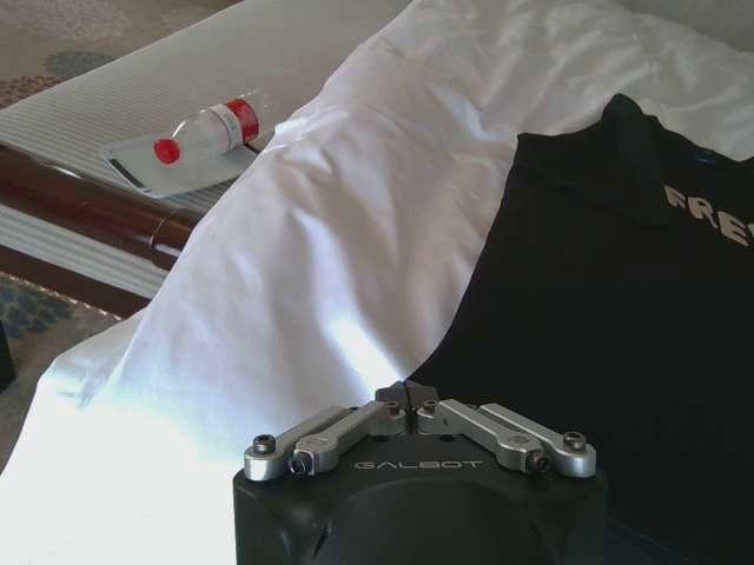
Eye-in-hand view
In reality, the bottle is 0.06 m wide.
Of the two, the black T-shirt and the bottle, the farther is the bottle.
